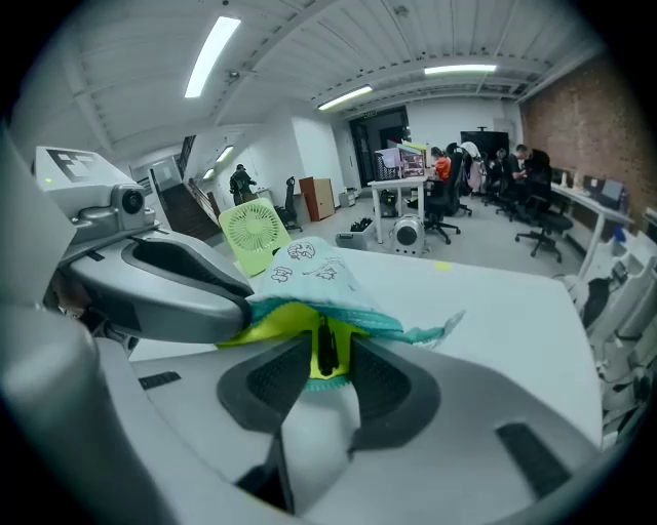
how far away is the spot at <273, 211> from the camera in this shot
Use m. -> That's 0.36 meters.
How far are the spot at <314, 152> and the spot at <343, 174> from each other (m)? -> Just about 1.26 meters.
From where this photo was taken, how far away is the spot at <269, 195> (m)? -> I'd estimate 3.91 meters.
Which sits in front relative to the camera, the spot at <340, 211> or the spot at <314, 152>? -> The spot at <314, 152>, by the look of it.
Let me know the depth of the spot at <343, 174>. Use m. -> 4.19 meters.
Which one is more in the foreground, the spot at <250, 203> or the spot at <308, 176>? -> Pretty sure it's the spot at <250, 203>.
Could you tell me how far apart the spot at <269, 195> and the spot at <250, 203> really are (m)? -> It's about 4.20 meters.
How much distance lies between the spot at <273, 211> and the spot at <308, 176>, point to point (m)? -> My estimate is 3.35 meters.
